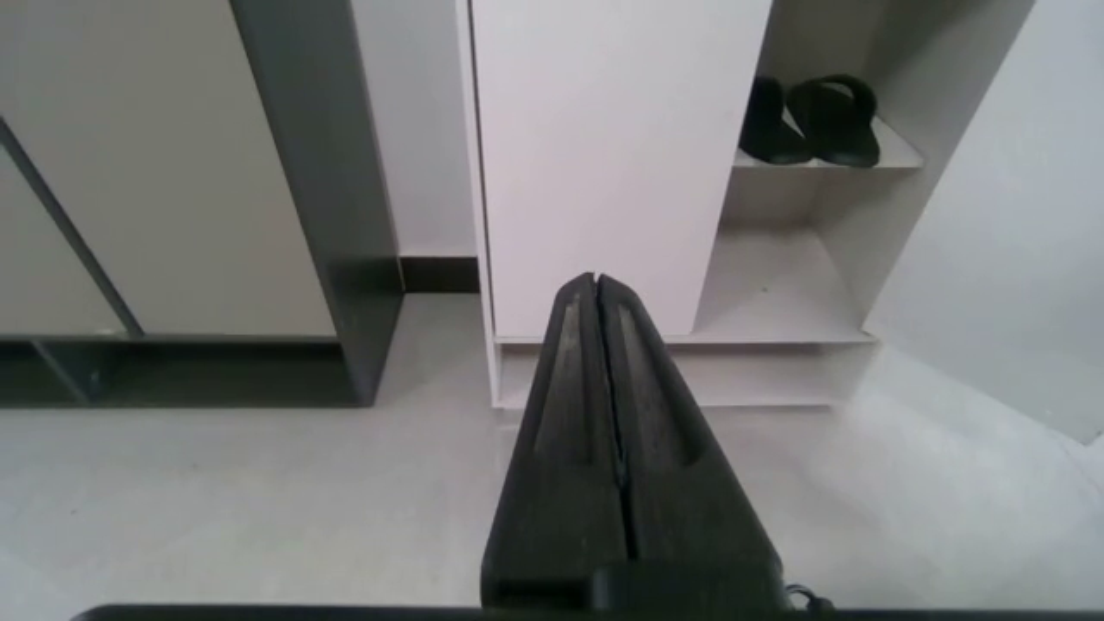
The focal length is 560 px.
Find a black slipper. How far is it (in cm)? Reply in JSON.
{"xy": [830, 102], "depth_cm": 68.9}
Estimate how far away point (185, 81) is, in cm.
49.8
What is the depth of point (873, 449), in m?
0.780
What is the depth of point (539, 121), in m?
0.527
